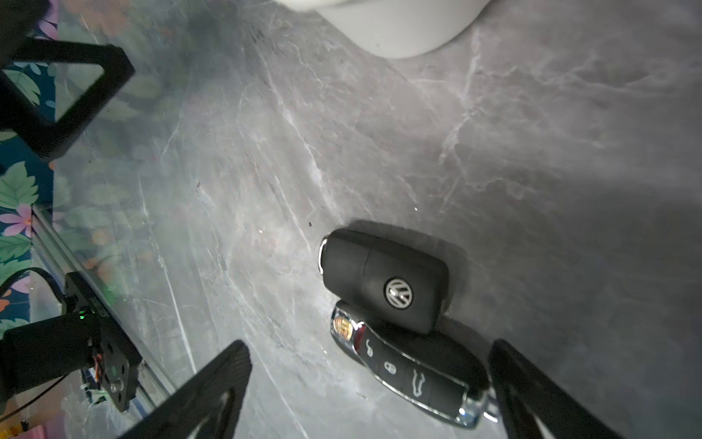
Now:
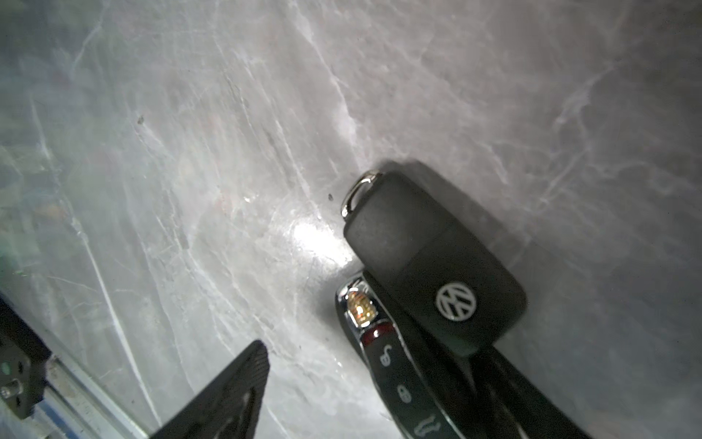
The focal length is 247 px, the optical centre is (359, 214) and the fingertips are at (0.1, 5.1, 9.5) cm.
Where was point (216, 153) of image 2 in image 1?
[242, 201]
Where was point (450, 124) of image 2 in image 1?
[377, 166]
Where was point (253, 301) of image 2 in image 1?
[267, 306]
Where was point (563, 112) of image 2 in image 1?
[444, 150]
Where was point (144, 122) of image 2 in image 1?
[200, 185]
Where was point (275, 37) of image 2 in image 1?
[271, 123]
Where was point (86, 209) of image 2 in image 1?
[167, 249]
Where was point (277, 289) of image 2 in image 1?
[281, 295]
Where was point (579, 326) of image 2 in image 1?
[484, 307]
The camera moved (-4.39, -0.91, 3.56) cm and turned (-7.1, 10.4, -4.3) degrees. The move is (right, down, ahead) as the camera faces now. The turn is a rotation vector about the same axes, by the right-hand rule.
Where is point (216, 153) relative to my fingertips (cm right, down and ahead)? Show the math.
In image 1: (242, 201)
Lens distortion: small
With the camera's turn undone = (242, 201) rotated by (7.1, -10.4, 4.3) degrees = (181, 155)
Parallax in x = 181 - 216 = -35 px
Pixels from centre = 181 - 359 = -178 px
Depth = (focal length * move right - pixels from centre * move ahead) / parallax = (247 * (-4.39) - (-178) * 3.56) / (-35) = (-1084.33 - (-633.68)) / (-35) = -450.65 / (-35) = 12.9 cm
Right of the camera ~ -7.5 cm
Down from the camera ~ -2.9 cm
From the fingertips = (right, down, depth) - fingertips = (-7.5, -2.9, 12.9) - (0.1, 5.1, 9.5) = (-7.6, -8.0, 3.4) cm
Would the fingertips close on that exact spot? no
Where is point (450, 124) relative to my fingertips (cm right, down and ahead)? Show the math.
In image 1: (377, 166)
Lens distortion: small
With the camera's turn undone = (377, 166) rotated by (7.1, -10.4, 4.3) degrees = (337, 133)
Parallax in x = 337 - 450 = -113 px
Pixels from centre = 337 - 359 = -22 px
Depth = (focal length * move right - pixels from centre * move ahead) / parallax = (247 * (-4.39) - (-22) * 3.56) / (-113) = (-1084.33 - (-78.32)) / (-113) = -1006.01 / (-113) = 8.9 cm
Right of the camera ~ 3.3 cm
Down from the camera ~ -3.0 cm
From the fingertips = (right, down, depth) - fingertips = (3.3, -3.0, 8.9) - (0.1, 5.1, 9.5) = (3.2, -8.1, -0.6) cm
Would the fingertips close on that exact spot? no
